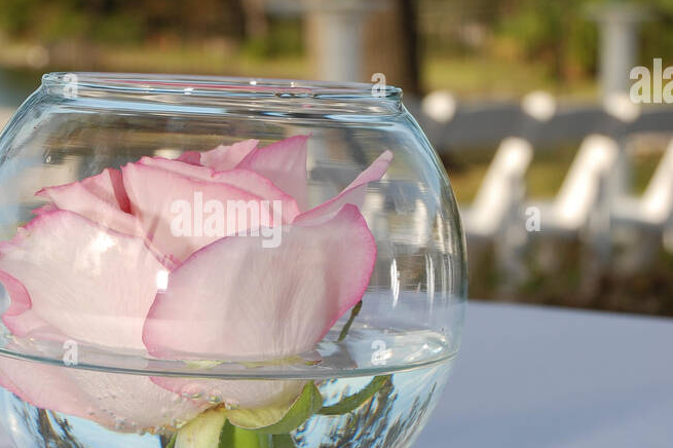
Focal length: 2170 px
Estimate depth: the round glass bowl vase at (212, 297). [cm]
61.3

Report the longest visible dimension of the pink rose petal at (263, 293). [cm]
7.1

What's the biggest dimension of the vase rim? [cm]
11.0

